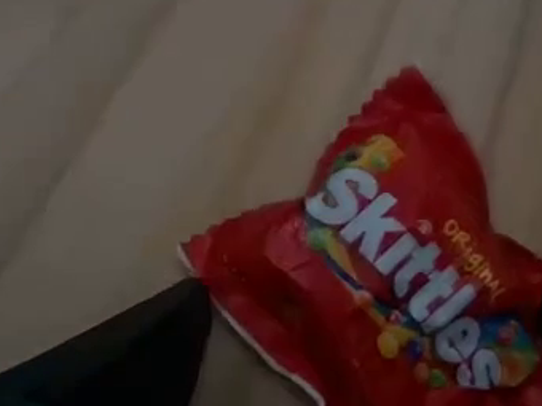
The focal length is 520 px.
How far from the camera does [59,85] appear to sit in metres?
0.133

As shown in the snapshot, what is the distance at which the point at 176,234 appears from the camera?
11.9 centimetres

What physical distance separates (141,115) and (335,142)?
0.048m

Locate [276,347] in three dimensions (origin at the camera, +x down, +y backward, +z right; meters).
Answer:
(0.030, -0.106, 0.001)

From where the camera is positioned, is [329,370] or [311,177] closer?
[329,370]

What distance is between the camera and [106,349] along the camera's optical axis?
0.075 meters

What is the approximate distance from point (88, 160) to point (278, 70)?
0.053 meters

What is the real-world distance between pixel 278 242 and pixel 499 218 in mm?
59

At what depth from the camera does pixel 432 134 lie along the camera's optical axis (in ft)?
0.364

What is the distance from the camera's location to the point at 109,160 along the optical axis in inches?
4.96

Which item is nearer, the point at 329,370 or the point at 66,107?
the point at 329,370

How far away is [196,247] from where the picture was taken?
117 millimetres

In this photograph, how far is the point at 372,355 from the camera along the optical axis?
9.9 cm

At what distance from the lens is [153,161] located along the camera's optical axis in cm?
12.6

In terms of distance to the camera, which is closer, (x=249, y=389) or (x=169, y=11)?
(x=249, y=389)

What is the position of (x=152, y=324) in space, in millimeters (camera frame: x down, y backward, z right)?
(19, -84, -19)

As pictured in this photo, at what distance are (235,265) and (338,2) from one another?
86 mm

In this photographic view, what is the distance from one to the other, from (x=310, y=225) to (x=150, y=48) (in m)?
0.067

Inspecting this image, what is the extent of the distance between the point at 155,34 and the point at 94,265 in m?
0.064

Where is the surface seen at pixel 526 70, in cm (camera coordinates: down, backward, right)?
(-3.9, -14.6, 7.6)

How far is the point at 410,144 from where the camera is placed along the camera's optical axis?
11.0 centimetres
